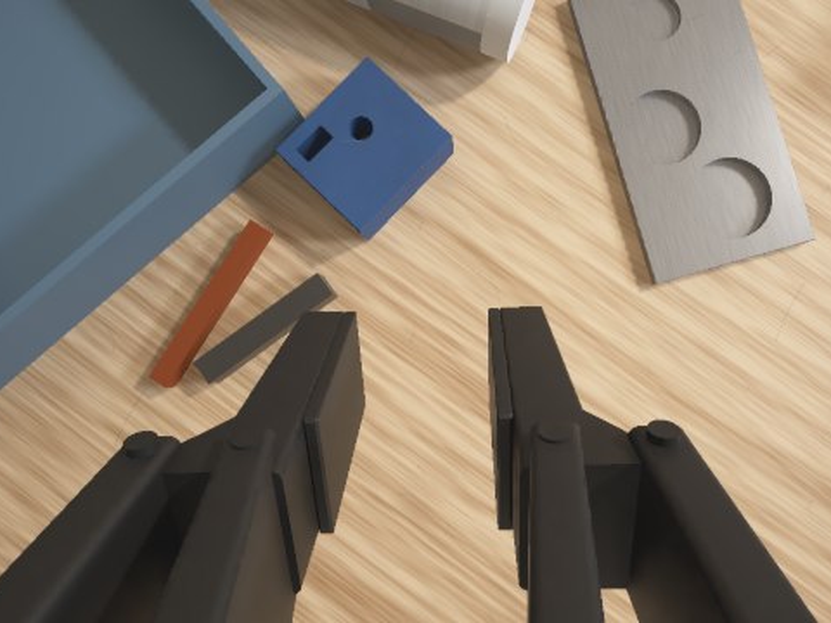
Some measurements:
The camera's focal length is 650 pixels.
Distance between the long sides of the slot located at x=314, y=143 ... 1 cm
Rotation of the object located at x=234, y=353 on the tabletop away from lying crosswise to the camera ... 36 degrees
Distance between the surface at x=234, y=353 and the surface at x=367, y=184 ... 11 cm
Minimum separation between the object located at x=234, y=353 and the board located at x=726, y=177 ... 17 cm
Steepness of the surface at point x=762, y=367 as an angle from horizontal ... 0 degrees
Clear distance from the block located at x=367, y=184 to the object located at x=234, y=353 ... 3 cm
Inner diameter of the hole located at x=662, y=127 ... 4 cm
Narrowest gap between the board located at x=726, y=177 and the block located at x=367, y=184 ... 8 cm
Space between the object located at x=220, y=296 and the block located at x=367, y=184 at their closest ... 3 cm
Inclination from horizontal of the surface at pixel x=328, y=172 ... 0 degrees
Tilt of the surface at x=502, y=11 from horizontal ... 37 degrees
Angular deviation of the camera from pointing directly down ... 6 degrees
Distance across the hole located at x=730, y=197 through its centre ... 4 cm
